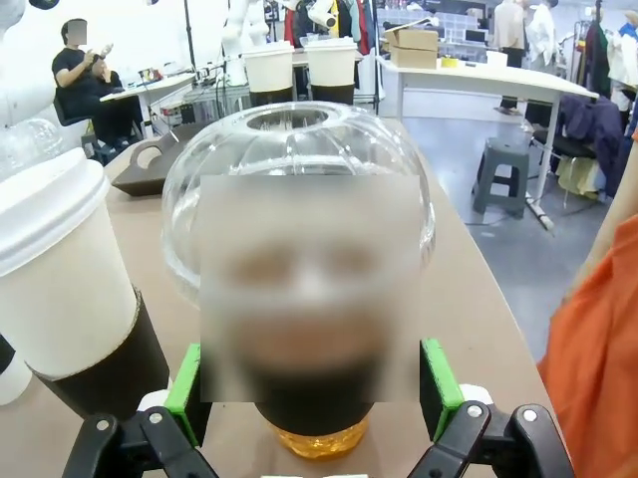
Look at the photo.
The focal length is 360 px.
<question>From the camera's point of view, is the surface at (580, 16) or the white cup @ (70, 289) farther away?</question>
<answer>the surface at (580, 16)</answer>
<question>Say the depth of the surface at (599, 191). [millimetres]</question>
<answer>2092 millimetres</answer>
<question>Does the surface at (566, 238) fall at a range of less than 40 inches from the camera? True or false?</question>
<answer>false</answer>
